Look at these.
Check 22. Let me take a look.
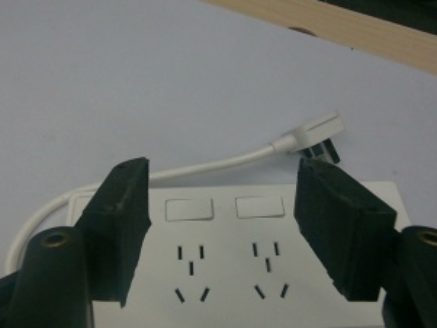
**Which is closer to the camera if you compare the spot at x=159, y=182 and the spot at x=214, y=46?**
spot at x=159, y=182

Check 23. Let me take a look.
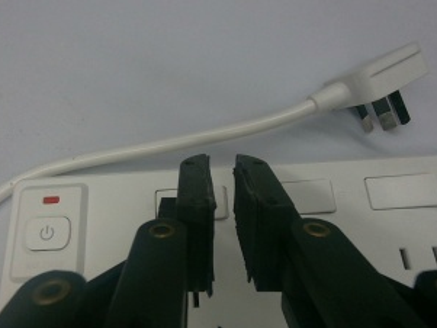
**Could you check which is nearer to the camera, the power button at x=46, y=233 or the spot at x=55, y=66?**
power button at x=46, y=233

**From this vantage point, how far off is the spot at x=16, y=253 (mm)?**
119

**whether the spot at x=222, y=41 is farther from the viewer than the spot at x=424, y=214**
yes

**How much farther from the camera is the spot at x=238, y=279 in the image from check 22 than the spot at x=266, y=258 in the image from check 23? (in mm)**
102

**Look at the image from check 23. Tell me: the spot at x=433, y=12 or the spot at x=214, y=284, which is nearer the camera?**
spot at x=214, y=284

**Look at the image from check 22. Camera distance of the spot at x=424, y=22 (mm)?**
1331

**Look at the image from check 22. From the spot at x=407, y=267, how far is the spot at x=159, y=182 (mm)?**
182

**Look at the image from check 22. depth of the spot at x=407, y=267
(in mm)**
67

